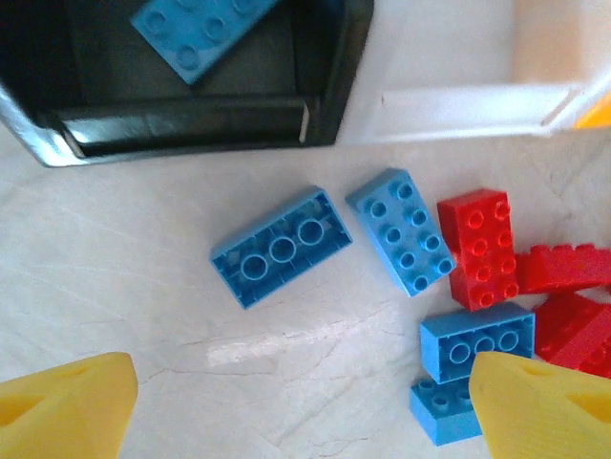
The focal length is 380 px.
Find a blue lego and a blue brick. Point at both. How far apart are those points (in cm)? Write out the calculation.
Blue lego: pixel (293, 238), depth ≈ 18.5 cm
Blue brick: pixel (389, 207), depth ≈ 18.8 cm
Offset in the image plane ≈ 5.0 cm
Depth offset = 18.8 - 18.5 = 0.3 cm
Total distance = √(offset in the image plane² + depth offset²) = √(5.0² + 0.3²) = 5.0 cm
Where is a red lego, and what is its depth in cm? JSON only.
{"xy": [563, 268], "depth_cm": 20.5}
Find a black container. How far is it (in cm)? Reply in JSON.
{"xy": [90, 95], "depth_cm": 16.8}
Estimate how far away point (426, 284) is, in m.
0.200
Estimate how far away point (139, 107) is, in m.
0.137
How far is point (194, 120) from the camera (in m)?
0.144
